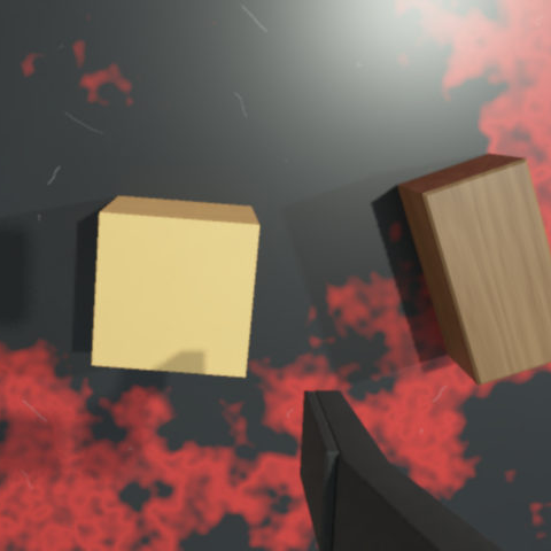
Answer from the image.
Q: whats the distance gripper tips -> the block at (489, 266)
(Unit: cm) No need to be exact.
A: The gap is 14 centimetres.
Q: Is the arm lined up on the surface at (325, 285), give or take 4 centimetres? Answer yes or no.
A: no
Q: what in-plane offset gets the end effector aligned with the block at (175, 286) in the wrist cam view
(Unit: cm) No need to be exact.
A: Roughly 1 centimetre to the right and 1 centimetre up.
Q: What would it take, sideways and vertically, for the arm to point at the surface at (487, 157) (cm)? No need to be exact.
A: Needs 10 centimetres to the right and 4 centimetres up to point at the surface at (487, 157).
